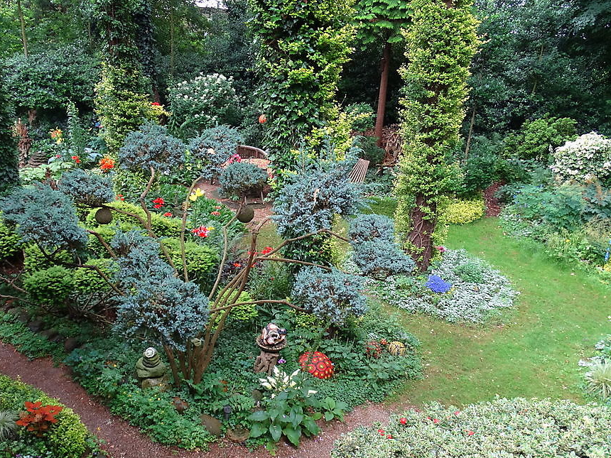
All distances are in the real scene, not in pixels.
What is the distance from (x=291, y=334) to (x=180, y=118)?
890 cm

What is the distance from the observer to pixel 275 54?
618 cm

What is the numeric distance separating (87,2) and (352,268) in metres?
10.2

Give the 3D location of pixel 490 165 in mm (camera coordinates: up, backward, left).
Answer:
(1604, -11427, -4597)

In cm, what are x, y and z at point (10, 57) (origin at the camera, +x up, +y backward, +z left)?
(567, -1305, 975)

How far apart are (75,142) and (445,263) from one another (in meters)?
9.17

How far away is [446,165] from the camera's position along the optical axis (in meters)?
7.65

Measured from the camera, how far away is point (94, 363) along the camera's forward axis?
4.66 metres

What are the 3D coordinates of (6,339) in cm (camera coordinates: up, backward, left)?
(-145, -511, 393)

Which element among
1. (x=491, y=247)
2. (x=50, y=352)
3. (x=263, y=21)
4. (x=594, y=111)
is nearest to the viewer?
(x=50, y=352)

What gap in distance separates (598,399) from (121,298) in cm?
555

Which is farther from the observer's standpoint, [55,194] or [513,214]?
[513,214]

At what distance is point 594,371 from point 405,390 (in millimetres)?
2275

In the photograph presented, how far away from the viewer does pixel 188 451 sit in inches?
160

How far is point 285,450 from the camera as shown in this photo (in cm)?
432

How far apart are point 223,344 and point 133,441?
1630 mm

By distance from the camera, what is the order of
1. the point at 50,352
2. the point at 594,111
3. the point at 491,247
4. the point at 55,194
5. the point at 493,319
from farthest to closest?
1. the point at 594,111
2. the point at 491,247
3. the point at 493,319
4. the point at 50,352
5. the point at 55,194

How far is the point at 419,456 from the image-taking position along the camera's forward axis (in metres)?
3.70

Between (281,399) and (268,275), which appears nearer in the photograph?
(281,399)

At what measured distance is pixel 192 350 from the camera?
4.64 metres

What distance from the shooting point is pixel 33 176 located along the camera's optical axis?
28.4 feet

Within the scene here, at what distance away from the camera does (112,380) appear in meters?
4.43

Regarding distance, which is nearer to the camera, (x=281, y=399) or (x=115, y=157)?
(x=281, y=399)
